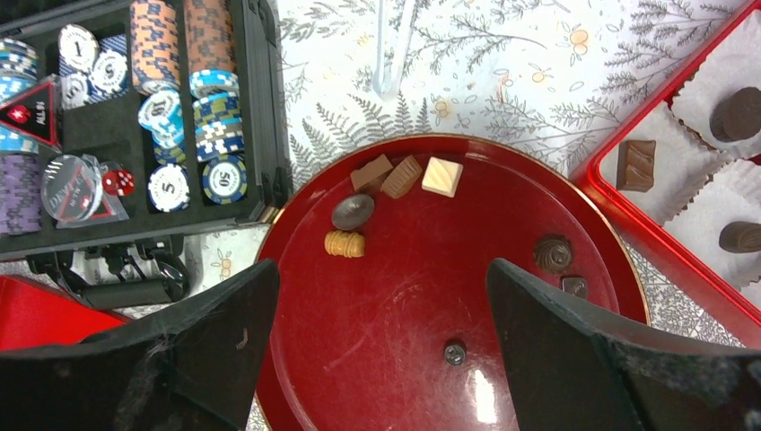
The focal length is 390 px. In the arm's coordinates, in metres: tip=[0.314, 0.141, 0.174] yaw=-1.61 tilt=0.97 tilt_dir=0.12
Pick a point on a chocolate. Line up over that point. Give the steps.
Chocolate: pixel (635, 180)
Where the gripper would land: (434, 257)
Offset right in the image: about 0.144 m
Offset up in the image: about 0.054 m
Image right, in the arm's axes = (cos(yaw), sin(yaw)) = (cos(-1.61), sin(-1.61)) = (-0.039, -0.999)
Image up, in the arm's axes = (-sin(yaw), cos(yaw)) = (0.999, -0.039)
Move = offset right * image right + offset up * image up = 0.144 * (-0.039, -0.999) + 0.054 * (0.999, -0.039) = (0.048, -0.146) m
Target = tip + move = (0.314, 0.141) + (0.048, -0.146) = (0.362, -0.005) m
Distance to move = sqrt(0.048^2 + (-0.146)^2) = 0.154 m
Lined up before moving (within 0.02 m)? 0.154 >= 0.02, so no
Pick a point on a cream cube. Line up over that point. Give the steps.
Cream cube: pixel (442, 171)
Where the gripper would land: (434, 257)
Offset right in the image: about 0.009 m
Offset up in the image: about 0.067 m
Image right, in the arm's axes = (cos(yaw), sin(yaw)) = (cos(-1.61), sin(-1.61)) = (-0.039, -0.999)
Image up, in the arm's axes = (-sin(yaw), cos(yaw)) = (0.999, -0.039)
Move = offset right * image right + offset up * image up = 0.009 * (-0.039, -0.999) + 0.067 * (0.999, -0.039) = (0.067, -0.012) m
Target = tip + move = (0.314, 0.141) + (0.067, -0.012) = (0.381, 0.129) m
Distance to move = sqrt(0.067^2 + (-0.012)^2) = 0.068 m
Lined up before moving (within 0.02 m)? 0.068 >= 0.02, so no
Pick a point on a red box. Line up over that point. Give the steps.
Red box: pixel (714, 295)
Where the gripper would land: (434, 257)
Offset right in the image: about 0.174 m
Offset up in the image: about -0.023 m
Image right, in the arm's axes = (cos(yaw), sin(yaw)) = (cos(-1.61), sin(-1.61)) = (-0.039, -0.999)
Image up, in the arm's axes = (-sin(yaw), cos(yaw)) = (0.999, -0.039)
Move = offset right * image right + offset up * image up = 0.174 * (-0.039, -0.999) + (-0.023) * (0.999, -0.039) = (-0.030, -0.173) m
Target = tip + move = (0.314, 0.141) + (-0.030, -0.173) = (0.284, -0.032) m
Distance to move = sqrt((-0.030)^2 + (-0.173)^2) = 0.176 m
Lined up before moving (within 0.02 m)? 0.176 >= 0.02, so no
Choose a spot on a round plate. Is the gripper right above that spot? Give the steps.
Round plate: pixel (373, 310)
Where the gripper would land: (434, 257)
Offset right in the image: about -0.050 m
Offset up in the image: about -0.043 m
Image right, in the arm's axes = (cos(yaw), sin(yaw)) = (cos(-1.61), sin(-1.61)) = (-0.039, -0.999)
Image up, in the arm's axes = (-sin(yaw), cos(yaw)) = (0.999, -0.039)
Move = offset right * image right + offset up * image up = -0.050 * (-0.039, -0.999) + (-0.043) * (0.999, -0.039) = (-0.041, 0.052) m
Target = tip + move = (0.314, 0.141) + (-0.041, 0.052) = (0.273, 0.193) m
Distance to move = sqrt((-0.041)^2 + 0.052^2) = 0.066 m
Lined up (within 0.02 m)? 0.066 >= 0.02, so no
